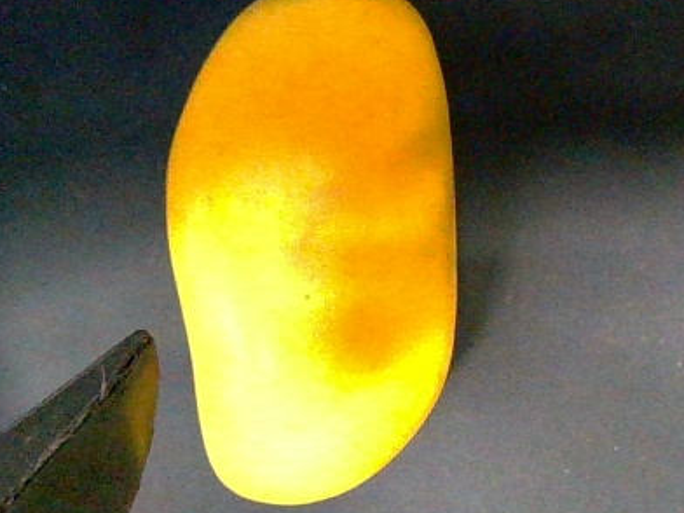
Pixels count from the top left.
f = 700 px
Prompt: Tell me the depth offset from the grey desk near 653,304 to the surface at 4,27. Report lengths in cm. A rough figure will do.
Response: The surface at 4,27 sits 5 centimetres further back.

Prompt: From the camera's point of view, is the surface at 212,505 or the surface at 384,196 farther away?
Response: The farther one is the surface at 212,505.

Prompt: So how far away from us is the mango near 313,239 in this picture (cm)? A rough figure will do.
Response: 12 centimetres from the camera.

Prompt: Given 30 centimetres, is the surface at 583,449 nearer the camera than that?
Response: yes

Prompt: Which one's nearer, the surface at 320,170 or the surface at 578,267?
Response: I'd say the surface at 320,170.

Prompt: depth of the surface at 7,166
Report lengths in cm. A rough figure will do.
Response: Depth: 21 centimetres.

